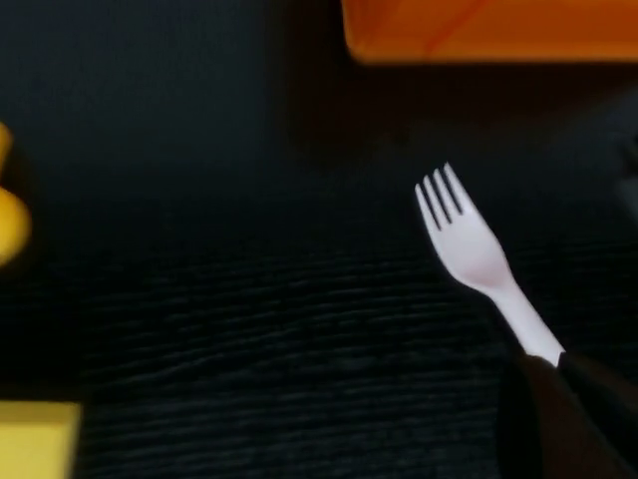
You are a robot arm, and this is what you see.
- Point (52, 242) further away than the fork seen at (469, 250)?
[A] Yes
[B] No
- [B] No
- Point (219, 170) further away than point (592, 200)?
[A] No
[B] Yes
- [A] No
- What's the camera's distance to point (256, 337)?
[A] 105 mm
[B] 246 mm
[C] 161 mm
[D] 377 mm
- [B] 246 mm
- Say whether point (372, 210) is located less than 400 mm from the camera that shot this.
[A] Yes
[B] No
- [A] Yes
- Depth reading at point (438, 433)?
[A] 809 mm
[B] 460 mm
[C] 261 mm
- [C] 261 mm
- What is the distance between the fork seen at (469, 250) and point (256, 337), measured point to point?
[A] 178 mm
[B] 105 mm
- [B] 105 mm
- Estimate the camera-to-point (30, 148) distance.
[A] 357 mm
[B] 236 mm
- [B] 236 mm
